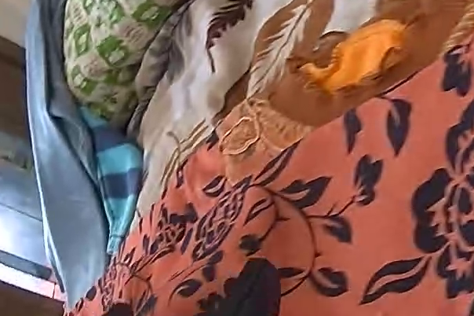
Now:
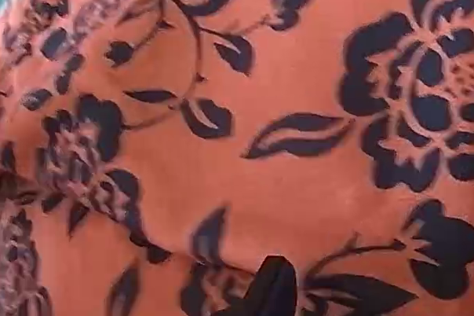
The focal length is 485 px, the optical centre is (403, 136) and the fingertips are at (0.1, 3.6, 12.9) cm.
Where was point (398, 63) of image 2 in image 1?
[447, 205]
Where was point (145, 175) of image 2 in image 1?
out of view
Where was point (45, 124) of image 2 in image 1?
[199, 305]
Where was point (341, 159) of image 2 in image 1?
[425, 286]
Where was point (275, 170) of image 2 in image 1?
[383, 307]
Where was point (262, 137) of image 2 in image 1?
[370, 286]
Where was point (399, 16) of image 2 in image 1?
[441, 170]
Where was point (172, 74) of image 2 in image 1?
[296, 254]
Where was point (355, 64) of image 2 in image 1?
[421, 216]
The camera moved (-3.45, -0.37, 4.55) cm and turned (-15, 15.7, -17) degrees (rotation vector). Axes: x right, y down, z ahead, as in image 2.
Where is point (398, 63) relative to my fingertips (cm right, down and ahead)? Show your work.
Same point in image 1: (447, 205)
Lens distortion: small
Corrected for the turn = (447, 205) rotated by (15, -15.7, 17) degrees = (311, 68)
Parallax in x = 311 - 398 = -87 px
Pixels from centre = 311 - 403 = -92 px
Depth = (focal length * move right - pixels from centre * move ahead) / parallax = (485 * (-3.45) - (-92) * 4.55) / (-87) = (-1673.25 - (-418.6)) / (-87) = -1254.65 / (-87) = 14.4 cm
Right of the camera = (x - centre x) * depth / focal length = (398 - 403) * 14.4 / 485 = -0.1 cm
Down from the camera = (y - centre y) * depth / focal length = (63 - 136) * 14.4 / 485 = -2.2 cm
Offset = (right, down, depth) - fingertips = (-0.1, -2.2, 14.4) - (0.1, 3.6, 12.9) = (-0.2, -5.8, 1.5) cm
Between the fingers? no
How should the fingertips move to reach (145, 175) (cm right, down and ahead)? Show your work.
Same point in image 1: out of view, so can't triangulate
Estimated depth: about 16.1 cm
Right of the camera: about -9.5 cm
Down from the camera: about 1.4 cm
Offset = (right, down, depth) - fingertips = (-9.5, 1.4, 16.1) - (0.1, 3.6, 12.9) = (-9.6, -2.2, 3.2) cm
Between the fingers? no
